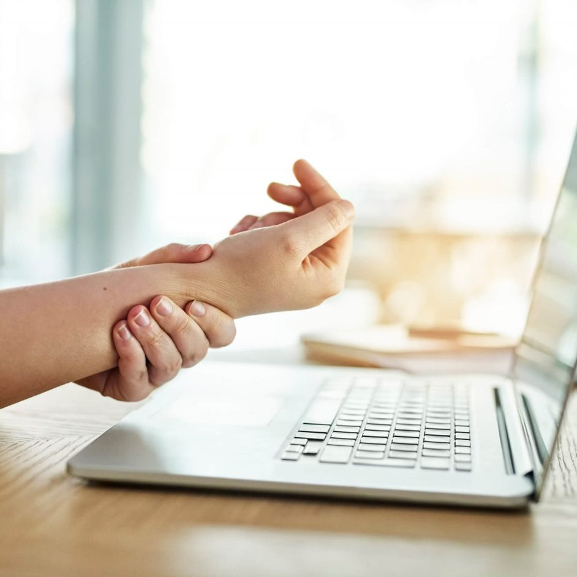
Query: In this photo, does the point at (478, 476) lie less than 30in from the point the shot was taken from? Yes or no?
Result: yes
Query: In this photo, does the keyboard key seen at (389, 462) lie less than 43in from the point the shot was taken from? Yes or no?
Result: yes
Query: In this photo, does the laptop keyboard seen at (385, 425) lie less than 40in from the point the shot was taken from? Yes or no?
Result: yes
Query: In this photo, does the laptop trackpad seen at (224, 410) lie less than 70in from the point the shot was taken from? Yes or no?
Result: yes
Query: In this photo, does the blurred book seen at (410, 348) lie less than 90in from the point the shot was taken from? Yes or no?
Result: yes
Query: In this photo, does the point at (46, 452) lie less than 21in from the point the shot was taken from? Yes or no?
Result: no
